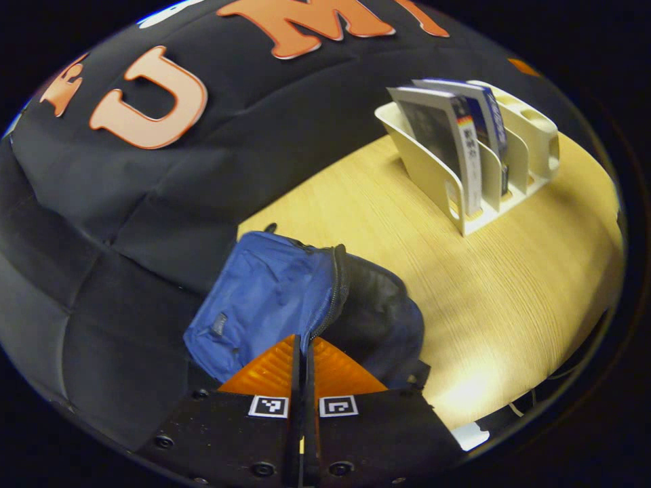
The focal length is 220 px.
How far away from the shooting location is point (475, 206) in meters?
0.341

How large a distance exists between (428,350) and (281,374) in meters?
0.282

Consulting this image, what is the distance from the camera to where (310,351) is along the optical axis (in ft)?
0.369

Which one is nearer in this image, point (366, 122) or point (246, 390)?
point (246, 390)

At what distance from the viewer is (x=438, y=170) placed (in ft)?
0.968

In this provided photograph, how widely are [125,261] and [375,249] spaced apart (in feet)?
2.583

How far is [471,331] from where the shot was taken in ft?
0.820

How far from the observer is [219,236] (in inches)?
28.66

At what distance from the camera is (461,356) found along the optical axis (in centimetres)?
23.6

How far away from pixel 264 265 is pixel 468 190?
1.260 ft

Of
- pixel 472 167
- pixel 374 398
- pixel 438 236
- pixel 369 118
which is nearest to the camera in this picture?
pixel 374 398

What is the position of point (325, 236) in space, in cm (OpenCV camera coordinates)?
(0.1, -1.9, 51.5)

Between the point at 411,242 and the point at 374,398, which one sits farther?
the point at 411,242

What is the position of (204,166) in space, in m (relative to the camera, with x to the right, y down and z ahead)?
(-0.336, -0.256, 0.511)

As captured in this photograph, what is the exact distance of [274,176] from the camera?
635 millimetres

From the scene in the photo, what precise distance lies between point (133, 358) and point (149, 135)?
0.761 m

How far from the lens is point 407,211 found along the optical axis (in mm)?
440
